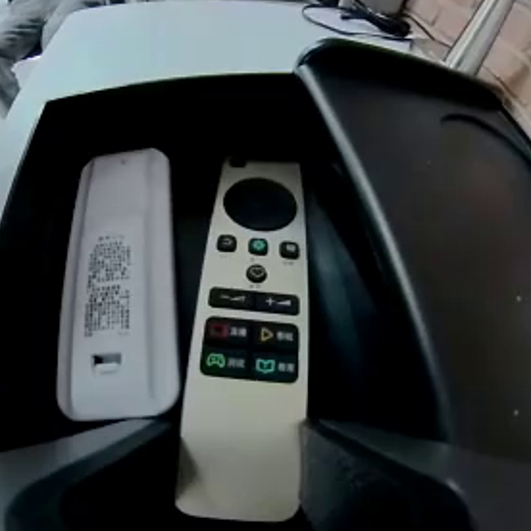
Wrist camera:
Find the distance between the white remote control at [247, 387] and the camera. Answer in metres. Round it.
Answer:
0.10 metres.
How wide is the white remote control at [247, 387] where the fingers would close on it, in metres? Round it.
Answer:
0.04 metres.
